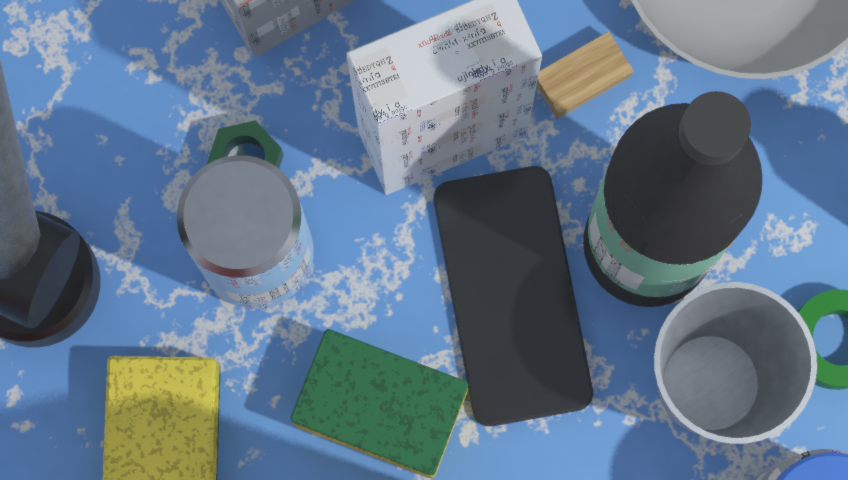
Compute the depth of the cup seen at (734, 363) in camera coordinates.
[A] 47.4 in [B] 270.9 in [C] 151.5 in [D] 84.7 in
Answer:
A
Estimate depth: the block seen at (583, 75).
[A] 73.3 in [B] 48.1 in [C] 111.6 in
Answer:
B
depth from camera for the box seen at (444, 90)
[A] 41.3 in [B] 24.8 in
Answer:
A
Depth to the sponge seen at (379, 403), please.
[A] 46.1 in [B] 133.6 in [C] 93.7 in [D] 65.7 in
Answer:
A
